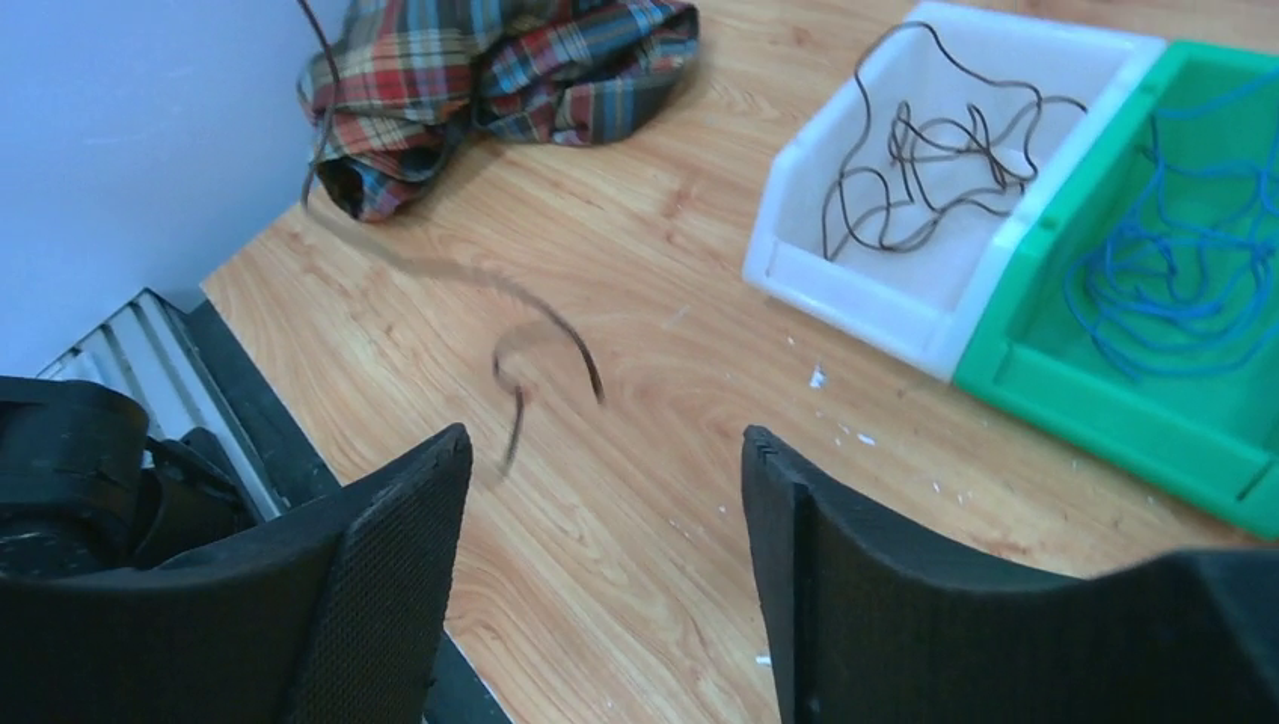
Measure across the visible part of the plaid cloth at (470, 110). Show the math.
True size ≈ 23.3 cm
Endpoints: (337, 110), (658, 110)
Apparent size = 658 - 337 = 321 px
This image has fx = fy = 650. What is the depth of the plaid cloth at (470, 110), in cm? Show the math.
Distance from the camera = focal length · true size / apparent size = 650 · 23.3 / 321 = 47.2 cm
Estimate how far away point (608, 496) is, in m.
0.344
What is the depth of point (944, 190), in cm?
38.0
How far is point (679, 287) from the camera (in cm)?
40.5
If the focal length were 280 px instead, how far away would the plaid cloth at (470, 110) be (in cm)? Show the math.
Distance from the camera = focal length · true size / apparent size = 280 · 23.3 / 321 = 20.3 cm
